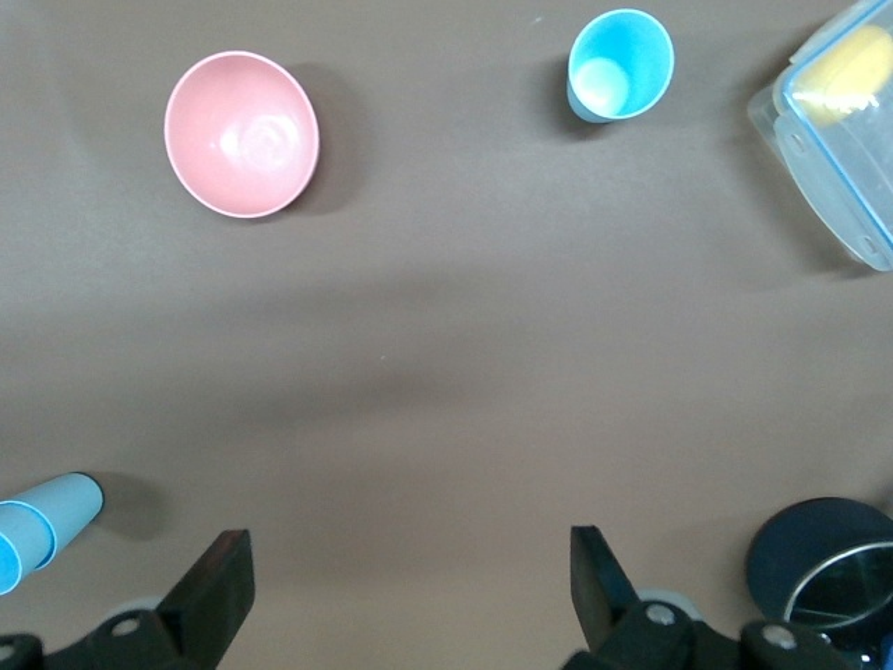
**Tell me how much farther the gripper must advance to line up with the light blue cup at x=621, y=62. Give it in mm. A rough figure will do. Leave out the unit.**
328

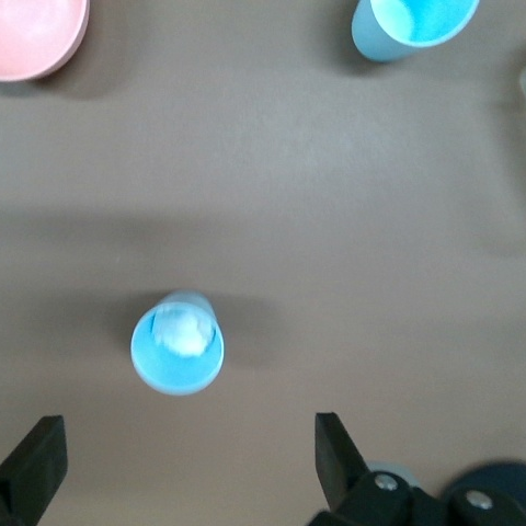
**Tell me how much farther the gripper must advance to line up with the light blue cup at x=406, y=26. Give it in mm. A rough figure will do. Leave out the unit.**
227

